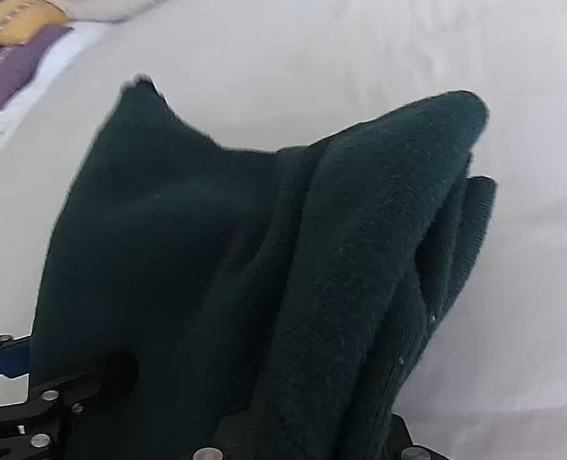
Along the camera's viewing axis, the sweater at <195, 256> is 14 cm out.
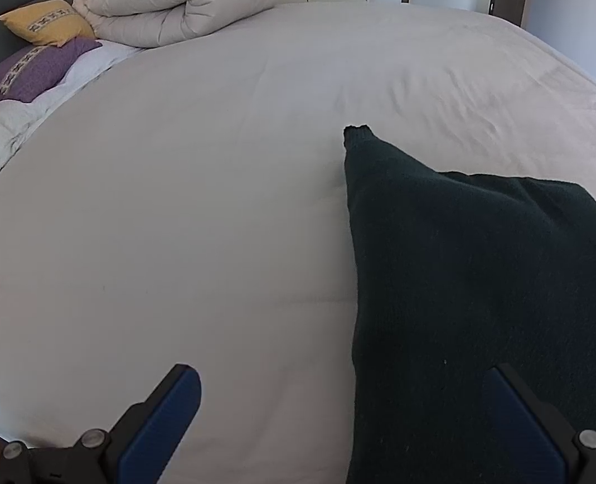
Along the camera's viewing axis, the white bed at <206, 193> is 33 cm out.
